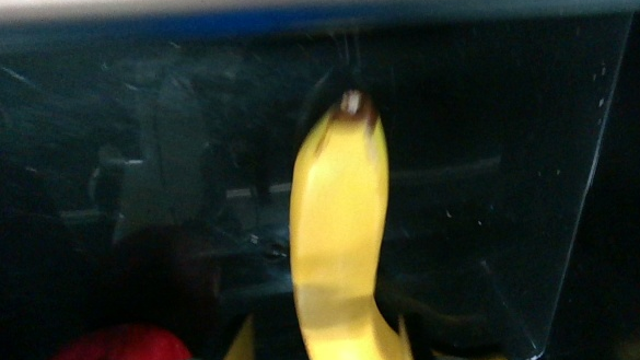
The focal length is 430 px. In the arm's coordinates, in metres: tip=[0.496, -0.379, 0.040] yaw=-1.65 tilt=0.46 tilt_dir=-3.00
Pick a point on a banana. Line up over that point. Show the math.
Banana: pixel (339, 258)
Where the gripper would land: (324, 302)
Error right in the picture ~ 0.007 m
Error up in the picture ~ 0.022 m
Picture right, in the arm's axes = (cos(yaw), sin(yaw)) = (cos(-1.65), sin(-1.65)) = (-0.079, -0.997)
Picture up, in the arm's axes = (-sin(yaw), cos(yaw)) = (0.997, -0.079)
Move = error right * picture right + error up * picture up = 0.007 * (-0.079, -0.997) + 0.022 * (0.997, -0.079) = (0.021, -0.009) m
Target = tip + move = (0.496, -0.379) + (0.021, -0.009) = (0.517, -0.388) m
Distance to move = sqrt(0.021**2 + (-0.009)**2) = 0.023 m
Lined up to begin with (within 0.02 m)? 0.023 >= 0.02, so no
